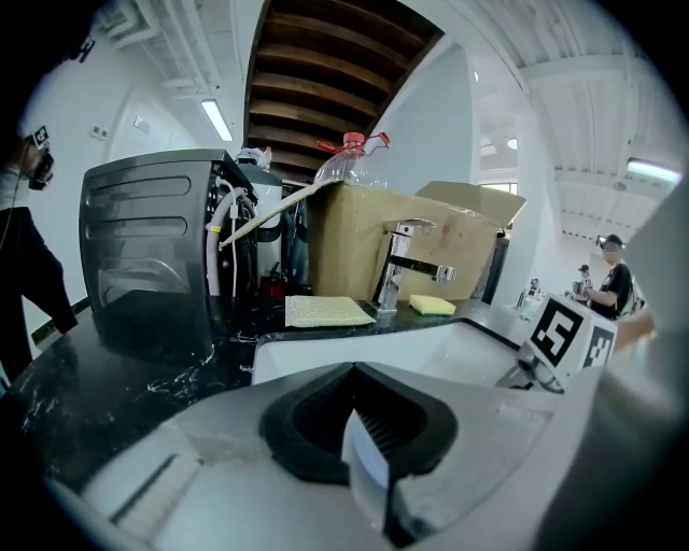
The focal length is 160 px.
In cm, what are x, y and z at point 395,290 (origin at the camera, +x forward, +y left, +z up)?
(29.7, -9.0, -2.3)

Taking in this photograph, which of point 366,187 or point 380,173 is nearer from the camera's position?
point 366,187

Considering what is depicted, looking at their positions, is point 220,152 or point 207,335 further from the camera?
point 220,152

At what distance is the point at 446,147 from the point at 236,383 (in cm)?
128.1

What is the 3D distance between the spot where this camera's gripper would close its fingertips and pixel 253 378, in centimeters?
10.1

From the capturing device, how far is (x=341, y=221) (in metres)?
0.30

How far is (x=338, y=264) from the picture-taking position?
34.1 cm

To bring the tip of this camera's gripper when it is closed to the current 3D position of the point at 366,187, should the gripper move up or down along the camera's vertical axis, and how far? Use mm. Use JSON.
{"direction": "up", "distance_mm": 216}

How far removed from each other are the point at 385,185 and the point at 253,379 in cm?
51.1

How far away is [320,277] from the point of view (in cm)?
42.2

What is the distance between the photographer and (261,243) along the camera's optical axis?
3.306 ft

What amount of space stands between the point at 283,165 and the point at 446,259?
6.833 feet

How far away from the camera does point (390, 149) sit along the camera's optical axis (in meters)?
1.26

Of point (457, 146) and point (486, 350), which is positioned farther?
point (457, 146)

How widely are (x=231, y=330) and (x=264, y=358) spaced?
52 mm

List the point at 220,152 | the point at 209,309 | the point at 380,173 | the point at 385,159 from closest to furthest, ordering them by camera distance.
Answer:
the point at 209,309, the point at 220,152, the point at 380,173, the point at 385,159

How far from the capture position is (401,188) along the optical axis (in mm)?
1122

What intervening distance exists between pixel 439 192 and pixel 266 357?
984 millimetres

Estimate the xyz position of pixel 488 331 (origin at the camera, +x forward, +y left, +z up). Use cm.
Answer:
(28.9, -31.7, -12.2)

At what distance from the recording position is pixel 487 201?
0.51m

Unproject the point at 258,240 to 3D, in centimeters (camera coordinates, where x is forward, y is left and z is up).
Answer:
(99.7, 59.4, 25.3)

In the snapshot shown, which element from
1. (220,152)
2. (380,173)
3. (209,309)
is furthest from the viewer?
(380,173)

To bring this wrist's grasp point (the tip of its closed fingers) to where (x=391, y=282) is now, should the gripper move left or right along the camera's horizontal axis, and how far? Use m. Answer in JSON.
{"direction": "right", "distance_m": 0.072}

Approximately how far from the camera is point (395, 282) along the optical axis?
0.957ft

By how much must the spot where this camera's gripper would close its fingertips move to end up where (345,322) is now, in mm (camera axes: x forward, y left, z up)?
(115, 11, -9)

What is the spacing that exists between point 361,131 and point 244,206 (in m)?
1.59

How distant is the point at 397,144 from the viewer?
1.16m
